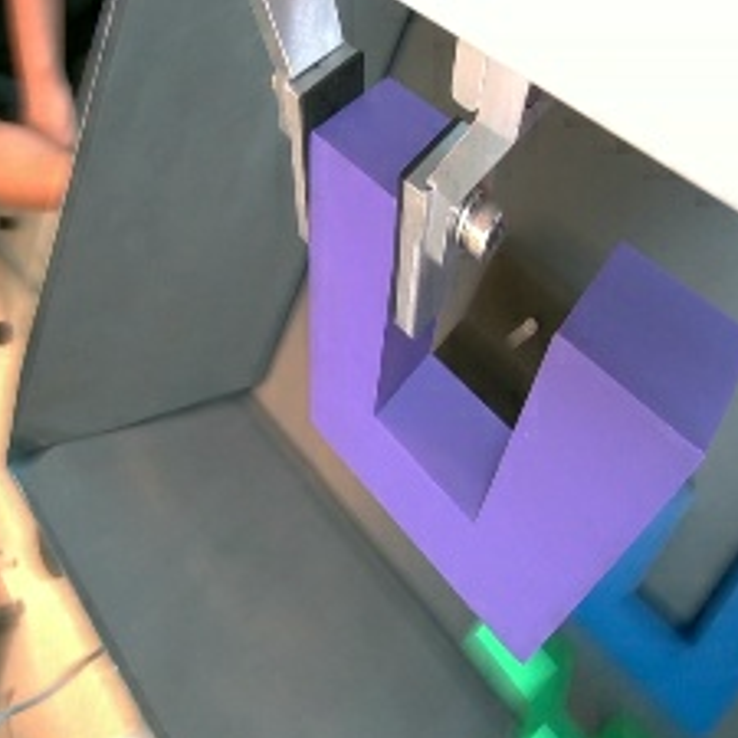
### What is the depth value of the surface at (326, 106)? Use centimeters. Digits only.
13.1

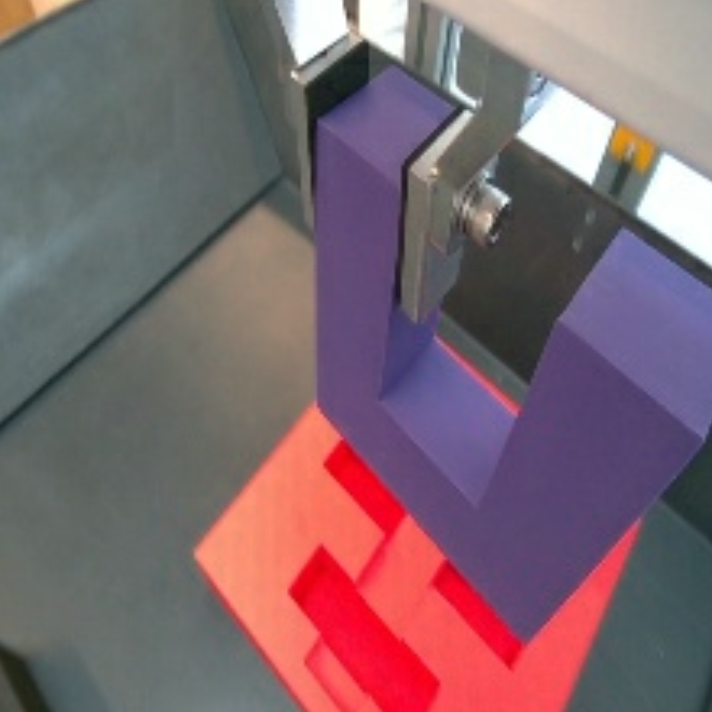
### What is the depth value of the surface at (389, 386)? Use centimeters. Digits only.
16.8

